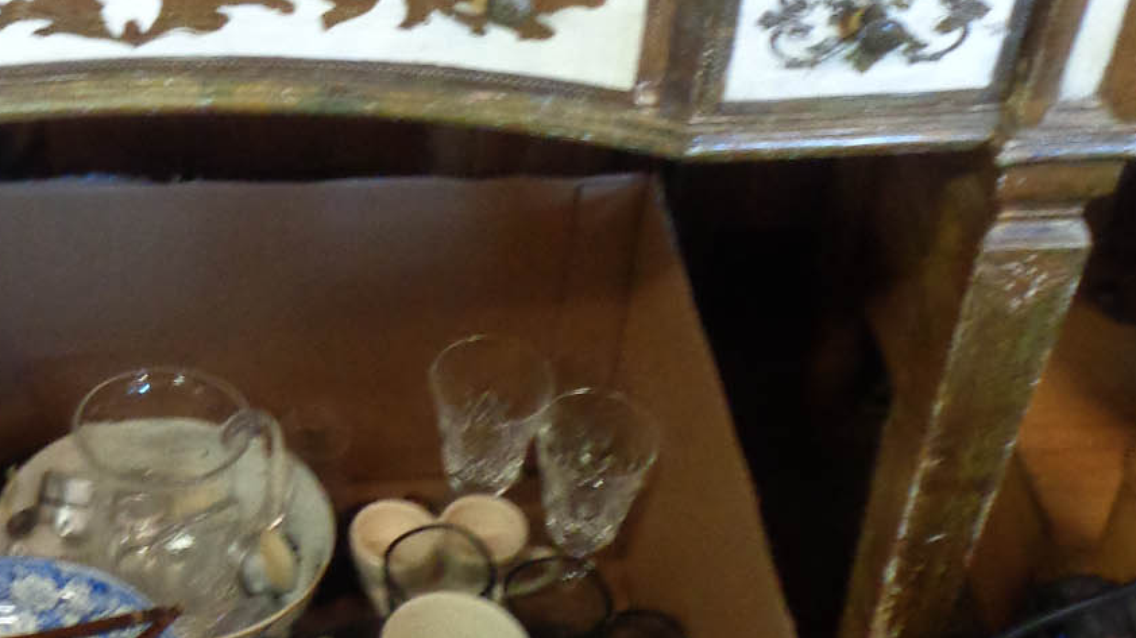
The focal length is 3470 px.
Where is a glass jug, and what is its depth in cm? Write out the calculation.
Location: (182, 493)
Endpoints: (134, 372), (231, 611)
Span in the image = √((231 - 134)² + (611 - 372)²) = 258 px
Real span ≈ 12.7 cm
Distance from the camera = focal length · real span / span in the image = 3470 · 12.7 / 258 = 170.8 cm
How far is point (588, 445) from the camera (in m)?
1.700
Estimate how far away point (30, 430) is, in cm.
182.3
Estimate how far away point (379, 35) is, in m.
1.351
